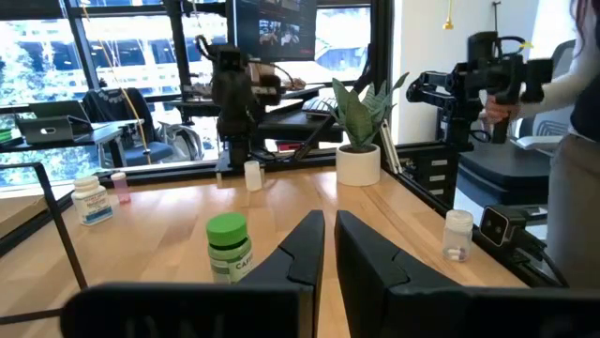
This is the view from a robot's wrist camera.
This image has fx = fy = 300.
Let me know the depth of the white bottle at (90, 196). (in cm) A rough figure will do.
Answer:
55cm.
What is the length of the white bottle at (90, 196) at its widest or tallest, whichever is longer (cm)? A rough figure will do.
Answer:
9cm.
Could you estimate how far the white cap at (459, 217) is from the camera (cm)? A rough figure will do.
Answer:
40cm.
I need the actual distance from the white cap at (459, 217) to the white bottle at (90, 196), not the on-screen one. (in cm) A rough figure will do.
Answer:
62cm.
